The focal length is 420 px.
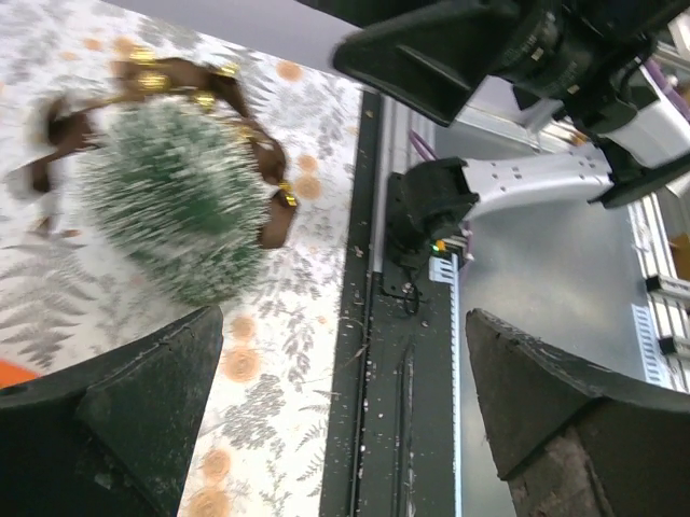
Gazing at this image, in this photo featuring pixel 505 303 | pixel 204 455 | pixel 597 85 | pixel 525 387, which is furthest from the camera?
pixel 505 303

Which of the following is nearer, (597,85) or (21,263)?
(597,85)

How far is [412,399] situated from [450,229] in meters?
0.215

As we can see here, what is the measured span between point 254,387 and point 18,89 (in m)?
0.475

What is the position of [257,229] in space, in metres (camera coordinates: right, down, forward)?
(-0.061, -0.022, 0.285)

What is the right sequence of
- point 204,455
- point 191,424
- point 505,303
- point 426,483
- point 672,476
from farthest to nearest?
point 505,303, point 426,483, point 204,455, point 191,424, point 672,476

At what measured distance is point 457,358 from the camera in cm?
56.6

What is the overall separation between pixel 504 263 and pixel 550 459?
1.985ft

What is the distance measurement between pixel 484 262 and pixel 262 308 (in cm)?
34.5

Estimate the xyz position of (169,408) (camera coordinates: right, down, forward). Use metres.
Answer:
(-0.045, 0.037, 0.106)

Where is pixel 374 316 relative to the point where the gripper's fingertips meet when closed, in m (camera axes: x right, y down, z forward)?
(0.039, 0.051, 0.405)

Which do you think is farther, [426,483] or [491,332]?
[426,483]

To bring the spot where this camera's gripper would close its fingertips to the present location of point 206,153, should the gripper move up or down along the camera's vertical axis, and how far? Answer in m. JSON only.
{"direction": "up", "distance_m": 0.078}

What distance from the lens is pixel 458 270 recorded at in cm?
62.2

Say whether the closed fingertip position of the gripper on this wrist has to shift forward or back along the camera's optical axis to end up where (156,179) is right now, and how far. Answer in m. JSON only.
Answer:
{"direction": "forward", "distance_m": 0.074}

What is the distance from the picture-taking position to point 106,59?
0.578 m

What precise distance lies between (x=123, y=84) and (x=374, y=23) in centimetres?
17.9

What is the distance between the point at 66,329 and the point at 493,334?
46.7cm

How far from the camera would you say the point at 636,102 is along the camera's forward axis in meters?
0.344

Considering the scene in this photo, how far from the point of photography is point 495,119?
783 mm

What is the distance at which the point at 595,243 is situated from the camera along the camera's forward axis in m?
0.737

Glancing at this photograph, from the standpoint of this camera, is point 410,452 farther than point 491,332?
Yes

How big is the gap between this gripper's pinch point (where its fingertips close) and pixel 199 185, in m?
0.124

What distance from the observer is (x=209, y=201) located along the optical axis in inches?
9.05

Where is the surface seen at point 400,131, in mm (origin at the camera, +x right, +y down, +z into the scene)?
(89, -216, 695)

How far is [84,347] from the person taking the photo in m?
0.438

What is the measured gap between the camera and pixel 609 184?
1.702 ft
